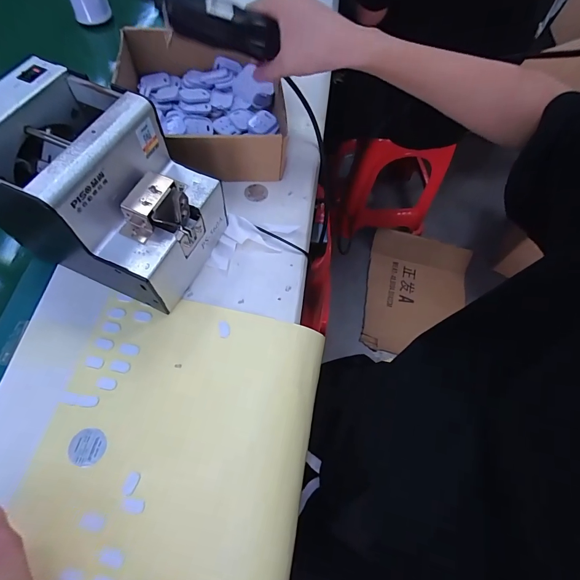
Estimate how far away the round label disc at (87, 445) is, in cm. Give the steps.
Edges: (67, 447), (106, 447)
True size ≈ 3.3 cm
Size in the image = 106 - 67 = 39 px
Focal length ≈ 350 px
Distance from the camera = focal length × true size / size in the image = 350 × 3.3 / 39 = 29.6 cm
